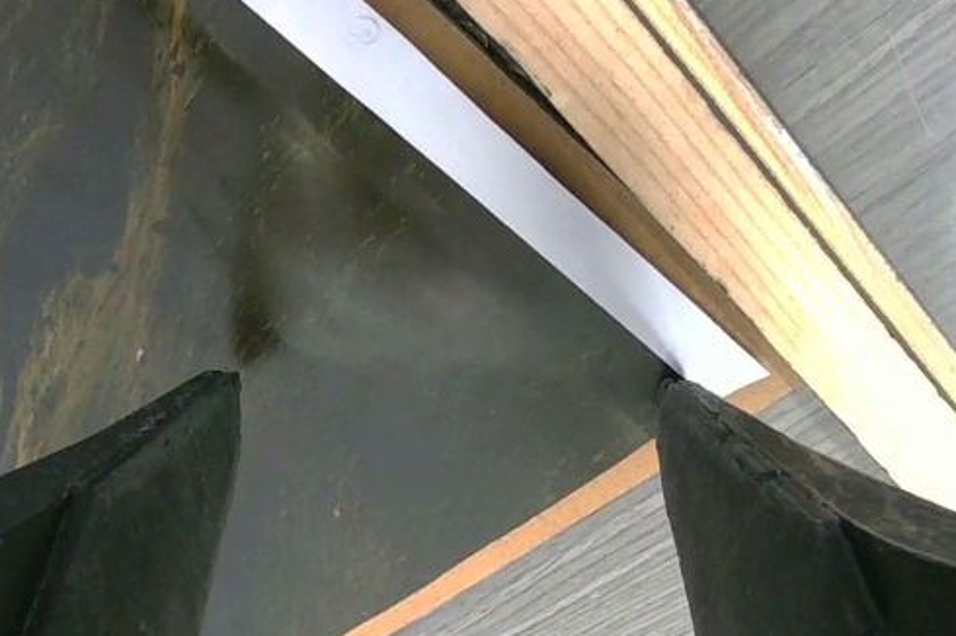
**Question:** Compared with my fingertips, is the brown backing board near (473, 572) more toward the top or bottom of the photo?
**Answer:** bottom

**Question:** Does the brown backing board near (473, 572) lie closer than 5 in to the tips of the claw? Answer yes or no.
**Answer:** yes

